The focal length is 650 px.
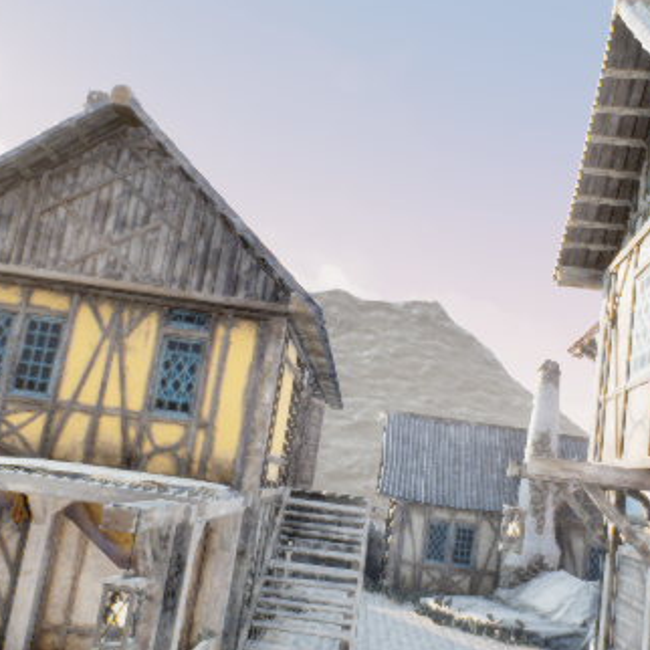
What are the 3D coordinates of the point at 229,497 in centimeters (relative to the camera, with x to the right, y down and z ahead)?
(-125, 235, 867)

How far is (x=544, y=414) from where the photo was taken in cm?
1996

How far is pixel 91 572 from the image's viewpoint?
10002 mm

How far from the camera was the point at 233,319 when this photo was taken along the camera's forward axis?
10.8 m

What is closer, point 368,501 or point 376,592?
point 368,501

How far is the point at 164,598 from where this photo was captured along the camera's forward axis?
6.84 meters

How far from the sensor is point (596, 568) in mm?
19193

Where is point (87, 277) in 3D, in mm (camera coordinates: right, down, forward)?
(-3691, -683, 10771)

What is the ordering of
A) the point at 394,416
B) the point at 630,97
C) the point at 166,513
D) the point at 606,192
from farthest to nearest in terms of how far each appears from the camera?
1. the point at 394,416
2. the point at 606,192
3. the point at 630,97
4. the point at 166,513

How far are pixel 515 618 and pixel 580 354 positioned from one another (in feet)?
24.6

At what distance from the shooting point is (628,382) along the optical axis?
7419 mm

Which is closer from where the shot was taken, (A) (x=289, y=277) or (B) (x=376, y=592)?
(A) (x=289, y=277)

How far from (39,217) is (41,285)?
1095 mm

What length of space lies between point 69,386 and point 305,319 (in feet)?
12.8

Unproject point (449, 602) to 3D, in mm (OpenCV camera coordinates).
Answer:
(3489, 7791, 17161)

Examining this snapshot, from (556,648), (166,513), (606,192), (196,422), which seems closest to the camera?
(166,513)

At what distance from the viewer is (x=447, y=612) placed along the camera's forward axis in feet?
55.9

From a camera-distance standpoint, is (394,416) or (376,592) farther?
(394,416)

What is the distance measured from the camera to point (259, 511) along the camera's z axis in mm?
10345

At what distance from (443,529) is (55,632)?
1337 centimetres

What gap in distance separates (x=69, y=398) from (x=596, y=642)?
856cm

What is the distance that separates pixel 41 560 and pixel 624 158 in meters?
10.3

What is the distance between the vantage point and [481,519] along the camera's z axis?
66.9 feet
